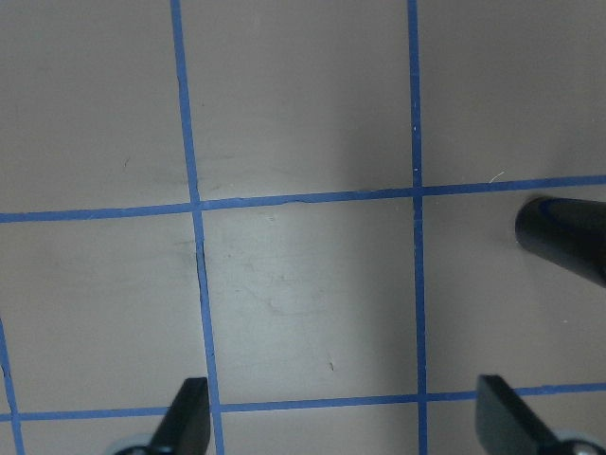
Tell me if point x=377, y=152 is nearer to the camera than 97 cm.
Yes
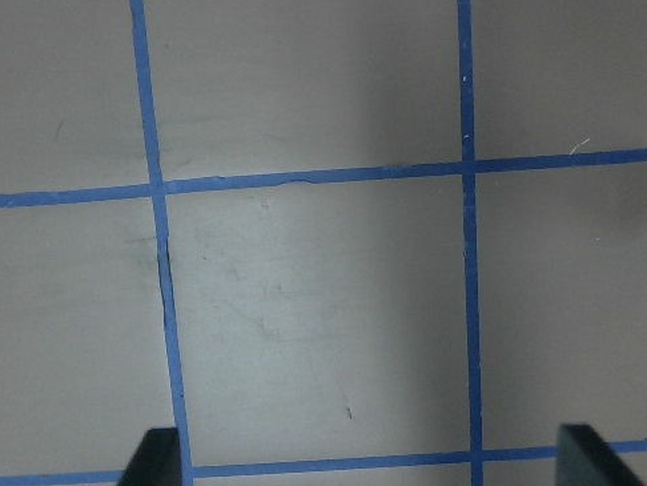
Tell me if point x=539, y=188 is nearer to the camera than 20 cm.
No
